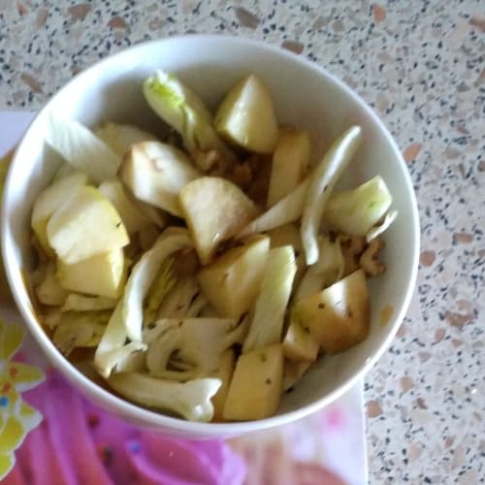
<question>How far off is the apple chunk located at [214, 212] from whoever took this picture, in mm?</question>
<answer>462 mm</answer>
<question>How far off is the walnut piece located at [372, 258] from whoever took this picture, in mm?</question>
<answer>477 mm</answer>
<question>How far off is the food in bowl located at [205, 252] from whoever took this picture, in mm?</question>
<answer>459 mm</answer>
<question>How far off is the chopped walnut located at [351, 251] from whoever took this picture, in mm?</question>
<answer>479 mm</answer>
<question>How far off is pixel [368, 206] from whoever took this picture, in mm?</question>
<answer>469 mm</answer>
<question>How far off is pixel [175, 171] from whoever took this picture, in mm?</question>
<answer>472 mm</answer>
